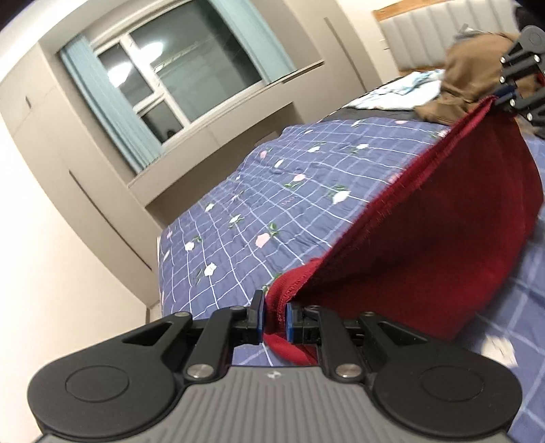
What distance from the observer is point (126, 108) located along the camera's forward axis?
1669 mm

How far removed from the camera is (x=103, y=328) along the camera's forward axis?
117.0cm

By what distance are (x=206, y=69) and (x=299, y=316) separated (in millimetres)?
2712

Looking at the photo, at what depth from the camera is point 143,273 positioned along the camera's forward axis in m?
1.747

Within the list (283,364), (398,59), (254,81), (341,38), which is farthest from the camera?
(254,81)

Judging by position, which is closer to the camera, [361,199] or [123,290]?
[361,199]

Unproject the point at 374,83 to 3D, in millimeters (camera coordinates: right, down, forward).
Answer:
(954, -1459, 1960)

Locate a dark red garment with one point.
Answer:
[426, 239]

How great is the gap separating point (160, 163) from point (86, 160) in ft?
1.866

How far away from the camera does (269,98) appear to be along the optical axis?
1.697 metres

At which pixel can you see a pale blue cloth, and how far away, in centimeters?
(405, 89), 102.4 centimeters

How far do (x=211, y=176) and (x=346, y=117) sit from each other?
1.095 m

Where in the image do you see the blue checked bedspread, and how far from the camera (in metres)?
(273, 191), 0.856 metres

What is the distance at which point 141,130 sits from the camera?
1.785m

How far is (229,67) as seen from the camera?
7.101ft

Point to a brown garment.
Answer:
(467, 78)

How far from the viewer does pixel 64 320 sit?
902 millimetres

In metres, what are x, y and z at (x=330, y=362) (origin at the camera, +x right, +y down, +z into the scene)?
(0.016, 0.036, 0.065)

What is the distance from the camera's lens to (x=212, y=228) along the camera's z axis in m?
0.884

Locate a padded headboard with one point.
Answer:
(443, 34)

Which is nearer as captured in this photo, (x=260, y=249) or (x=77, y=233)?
(x=260, y=249)

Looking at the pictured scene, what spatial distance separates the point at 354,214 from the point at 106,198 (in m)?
1.668
